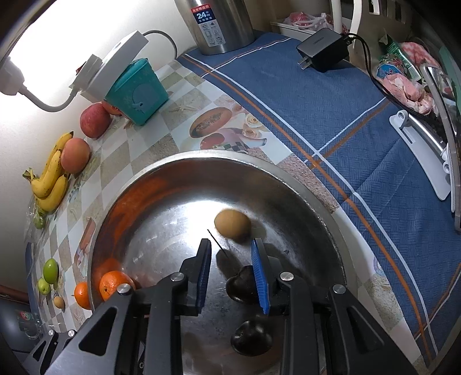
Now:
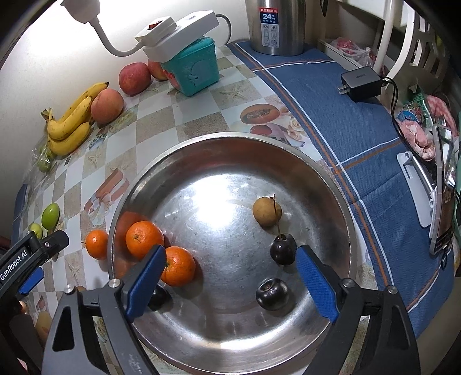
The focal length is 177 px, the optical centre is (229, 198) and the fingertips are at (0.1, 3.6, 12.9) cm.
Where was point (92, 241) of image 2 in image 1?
[79, 294]
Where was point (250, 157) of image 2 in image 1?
[198, 178]
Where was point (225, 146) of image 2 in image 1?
[168, 173]
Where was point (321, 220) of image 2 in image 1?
[301, 237]
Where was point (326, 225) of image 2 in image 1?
[308, 243]
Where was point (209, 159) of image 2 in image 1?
[158, 192]
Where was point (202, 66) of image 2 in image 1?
[144, 90]
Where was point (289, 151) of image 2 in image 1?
[237, 159]
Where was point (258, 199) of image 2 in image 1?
[220, 225]
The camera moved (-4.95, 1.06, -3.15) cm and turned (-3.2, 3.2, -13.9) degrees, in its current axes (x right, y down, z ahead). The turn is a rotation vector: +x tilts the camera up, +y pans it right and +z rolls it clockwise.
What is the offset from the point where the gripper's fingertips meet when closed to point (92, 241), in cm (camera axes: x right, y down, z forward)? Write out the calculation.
In image 1: (79, 294)
Lens distortion: too large to triangulate
Estimated depth ≈ 15.2 cm
Right of the camera ≈ -15.6 cm
Down from the camera ≈ 4.9 cm
Offset = (right, down, depth) - fingertips = (-15.6, 4.9, 15.2) - (0.1, 3.6, 12.9) = (-15.7, 1.3, 2.3) cm
Between the fingers? no
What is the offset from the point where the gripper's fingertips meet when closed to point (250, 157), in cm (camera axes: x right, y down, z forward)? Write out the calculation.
In image 1: (198, 178)
Lens distortion: small
With the camera's turn undone = (198, 178) rotated by (3.2, -3.2, 13.9) degrees = (195, 160)
Disparity in x = 195 - 250 = -55 px
Pixels from centre = 195 - 229 = -34 px
Depth = (focal length * move right - pixels from centre * move ahead) / disparity = (177 * (-4.95) - (-34) * (-3.15)) / (-55) = (-876.15 - 107.1) / (-55) = -983.25 / (-55) = 17.9 cm
Right of the camera = (x - centre x) * depth / focal length = (250 - 229) * 17.9 / 177 = 2.1 cm
Down from the camera = (y - centre y) * depth / focal length = (157 - 198) * 17.9 / 177 = -4.1 cm
Offset = (right, down, depth) - fingertips = (2.1, -4.1, 17.9) - (0.1, 3.6, 12.9) = (2.0, -7.7, 5.0) cm
Between the fingers? no
